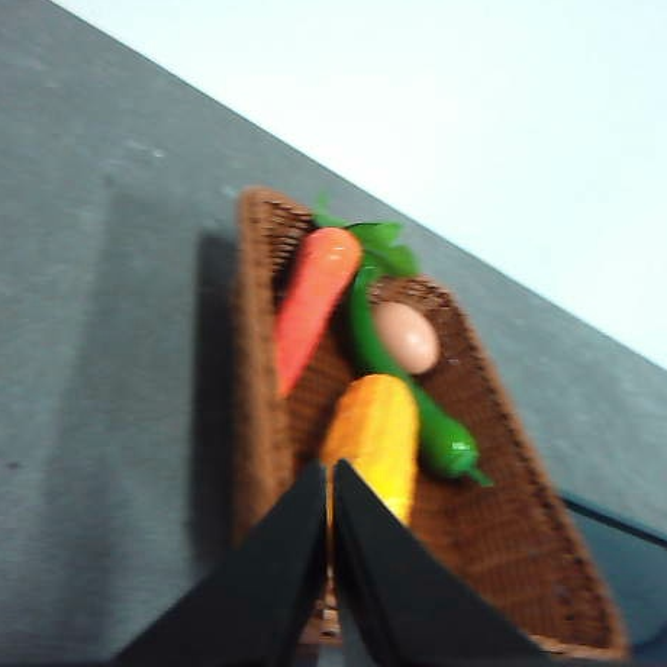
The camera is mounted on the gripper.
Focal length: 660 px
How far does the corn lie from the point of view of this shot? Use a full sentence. The corn is at a depth of 12.2 inches.
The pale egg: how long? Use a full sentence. In the real world, the longest dimension of the pale egg is about 2.3 inches.
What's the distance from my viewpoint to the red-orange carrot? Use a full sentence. Relative to the camera, the red-orange carrot sits at a depth of 15.2 inches.
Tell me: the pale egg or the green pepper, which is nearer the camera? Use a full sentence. Of the green pepper and the pale egg, the one nearer the lens is the green pepper.
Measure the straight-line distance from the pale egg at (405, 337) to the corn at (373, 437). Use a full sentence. Taking depth into account, the pale egg and the corn are 5.9 inches apart.
